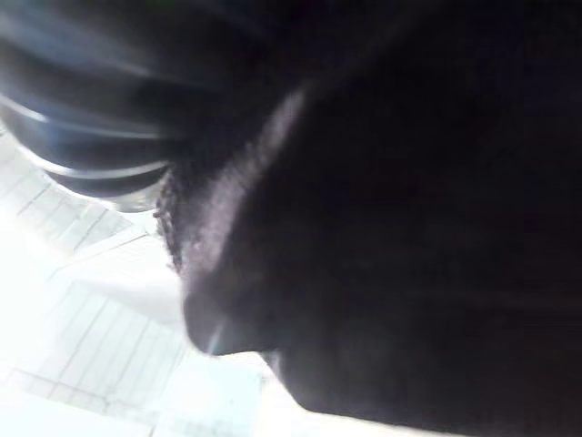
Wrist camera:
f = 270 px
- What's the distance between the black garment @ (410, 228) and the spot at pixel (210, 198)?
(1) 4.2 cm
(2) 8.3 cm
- 1
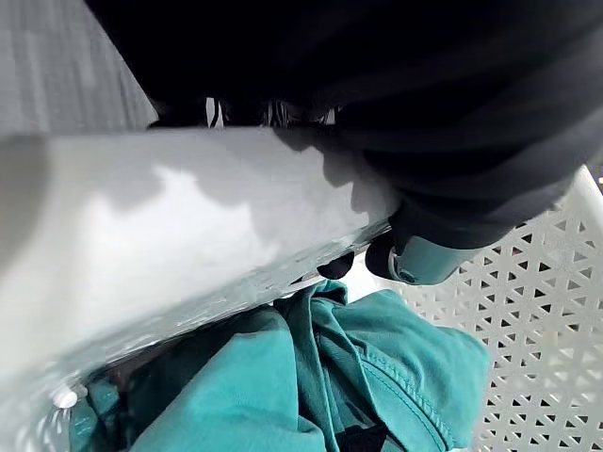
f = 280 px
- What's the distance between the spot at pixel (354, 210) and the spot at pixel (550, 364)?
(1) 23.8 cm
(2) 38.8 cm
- 1
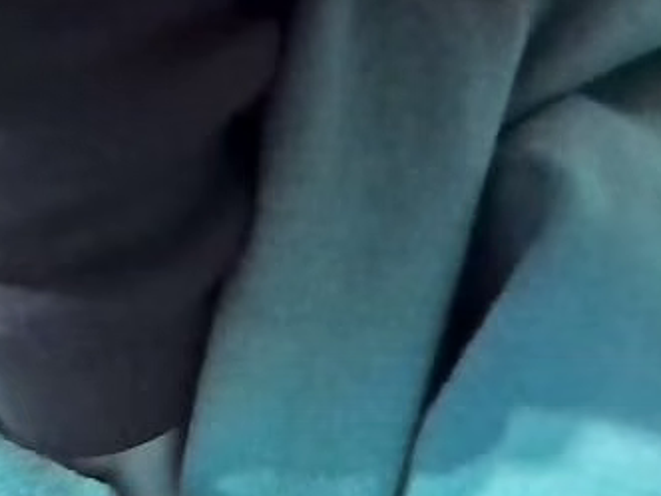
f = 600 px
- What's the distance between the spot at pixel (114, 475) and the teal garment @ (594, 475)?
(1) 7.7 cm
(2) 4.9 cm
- 2
